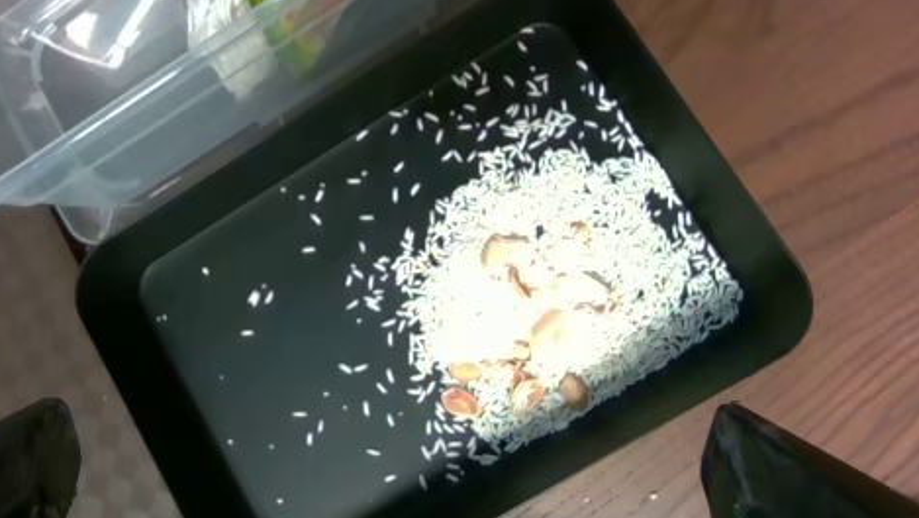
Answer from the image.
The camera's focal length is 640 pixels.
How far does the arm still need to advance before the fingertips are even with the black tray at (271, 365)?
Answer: 18.1 cm.
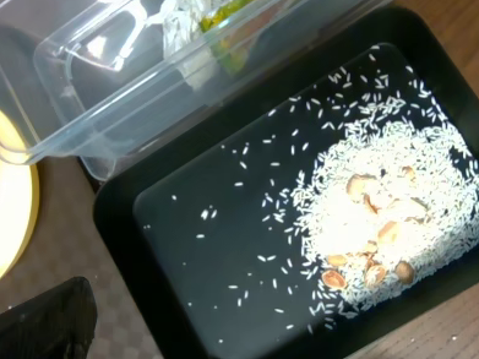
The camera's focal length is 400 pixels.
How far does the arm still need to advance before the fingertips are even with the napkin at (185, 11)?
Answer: 24.5 cm.
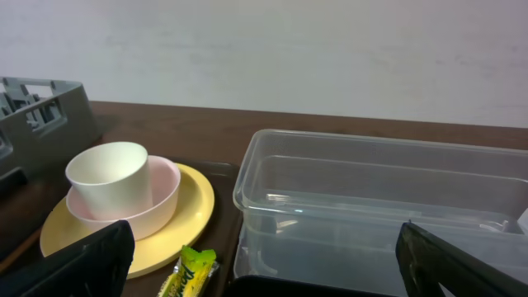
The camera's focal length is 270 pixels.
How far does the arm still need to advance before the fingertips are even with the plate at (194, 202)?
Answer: 21.0 cm.
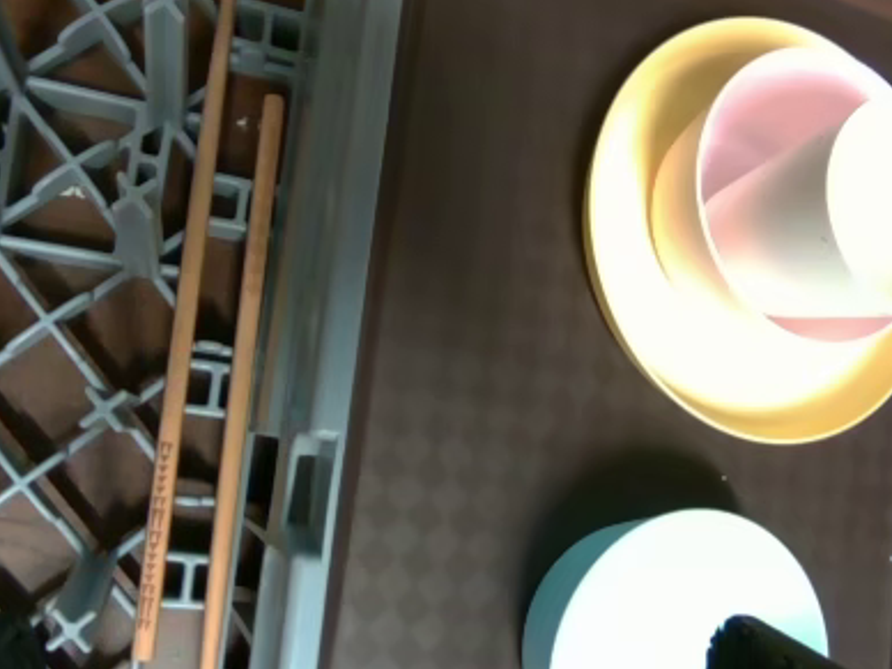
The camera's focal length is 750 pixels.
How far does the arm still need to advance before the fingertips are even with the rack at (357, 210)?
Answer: 12.1 cm.
